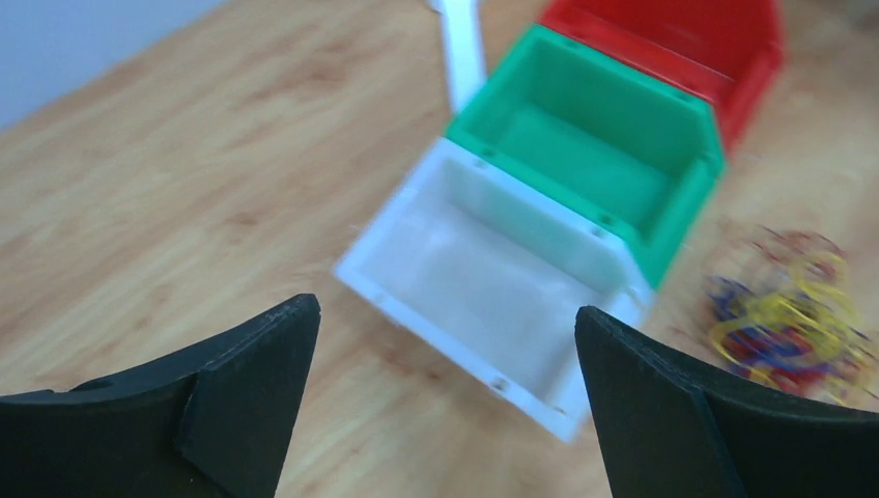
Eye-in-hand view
Sideways move to line up with the red bin at pixel [703, 44], please.
22.0 centimetres right.
how far is the red bin at pixel [703, 44] in front of gripper along the direction its pointing
31.4 centimetres.
